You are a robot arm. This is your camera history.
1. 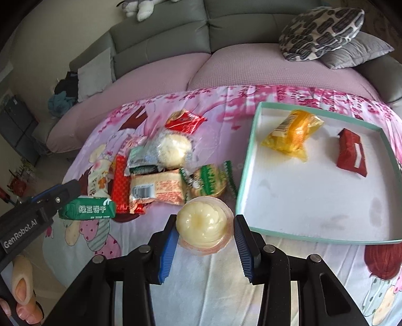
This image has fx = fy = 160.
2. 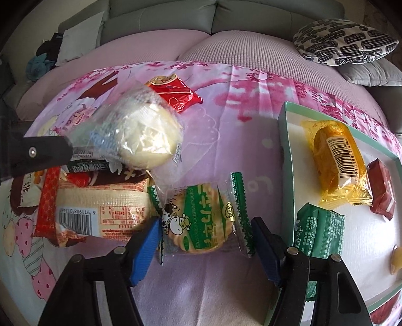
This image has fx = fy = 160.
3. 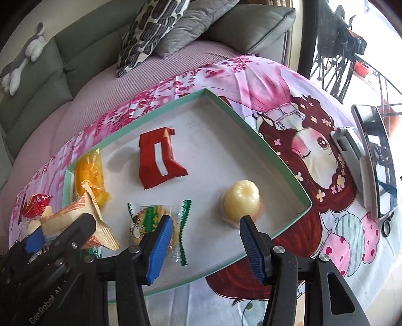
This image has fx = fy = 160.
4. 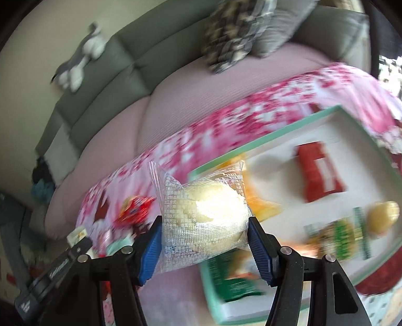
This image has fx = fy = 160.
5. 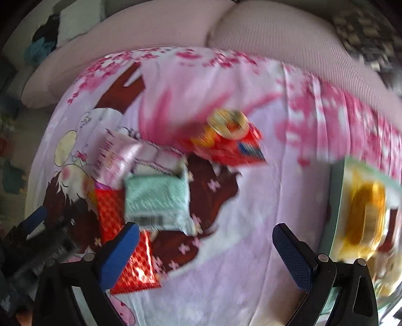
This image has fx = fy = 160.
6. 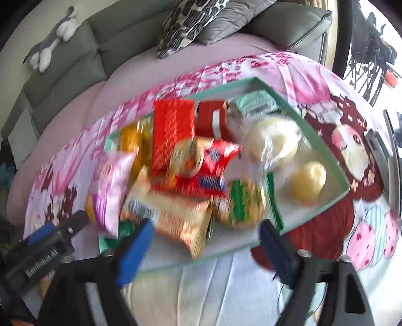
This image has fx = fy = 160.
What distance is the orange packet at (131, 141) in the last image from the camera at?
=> The orange packet at (131, 141) in the last image sits about 0.202 m away.
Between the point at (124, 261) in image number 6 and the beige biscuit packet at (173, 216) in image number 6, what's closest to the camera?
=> The closer one is the point at (124, 261) in image number 6.
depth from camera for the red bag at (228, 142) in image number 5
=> 0.127 m from the camera.
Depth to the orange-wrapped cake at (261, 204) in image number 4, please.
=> About 0.169 m.
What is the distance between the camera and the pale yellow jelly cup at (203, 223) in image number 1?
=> Depth: 0.092 m.
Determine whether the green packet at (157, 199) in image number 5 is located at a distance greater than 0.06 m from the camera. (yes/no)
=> Yes.
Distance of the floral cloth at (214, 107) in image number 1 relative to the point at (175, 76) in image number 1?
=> Looks like 0.372 m.
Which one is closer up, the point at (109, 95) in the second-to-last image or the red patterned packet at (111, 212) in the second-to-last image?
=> It looks like the red patterned packet at (111, 212) in the second-to-last image is nearer.
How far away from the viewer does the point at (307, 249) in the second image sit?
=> 0.080 m.
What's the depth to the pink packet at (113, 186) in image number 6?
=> The camera is 0.154 m from the pink packet at (113, 186) in image number 6.
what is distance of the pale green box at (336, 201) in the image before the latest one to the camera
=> Looks like 0.121 m.
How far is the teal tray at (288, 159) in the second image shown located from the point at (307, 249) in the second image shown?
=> approx 0.076 m
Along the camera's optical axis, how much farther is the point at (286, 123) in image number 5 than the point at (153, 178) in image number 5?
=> The point at (286, 123) in image number 5 is 0.030 m farther back.
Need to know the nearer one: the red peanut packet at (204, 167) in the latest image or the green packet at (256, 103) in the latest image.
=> The red peanut packet, I think.
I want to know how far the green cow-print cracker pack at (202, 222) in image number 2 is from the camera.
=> The green cow-print cracker pack at (202, 222) in image number 2 sits about 0.100 m away.
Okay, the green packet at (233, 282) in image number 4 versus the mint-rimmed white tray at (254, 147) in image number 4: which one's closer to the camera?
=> The green packet is closest.
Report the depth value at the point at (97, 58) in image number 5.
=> Somewhere near 0.326 m.
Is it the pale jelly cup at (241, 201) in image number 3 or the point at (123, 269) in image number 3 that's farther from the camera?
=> The pale jelly cup at (241, 201) in image number 3 lies farther out.
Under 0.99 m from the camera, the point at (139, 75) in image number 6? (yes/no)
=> Yes.
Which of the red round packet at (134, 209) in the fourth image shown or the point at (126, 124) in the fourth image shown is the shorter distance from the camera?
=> That would be the red round packet at (134, 209) in the fourth image shown.
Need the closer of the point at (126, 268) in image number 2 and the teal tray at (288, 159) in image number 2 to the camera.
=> Looks like the point at (126, 268) in image number 2.
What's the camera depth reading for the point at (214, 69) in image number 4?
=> Roughly 0.457 m.
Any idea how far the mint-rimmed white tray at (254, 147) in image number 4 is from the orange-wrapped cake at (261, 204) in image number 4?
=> Somewhere around 0.099 m.
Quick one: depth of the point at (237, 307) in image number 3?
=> Approximately 0.103 m.
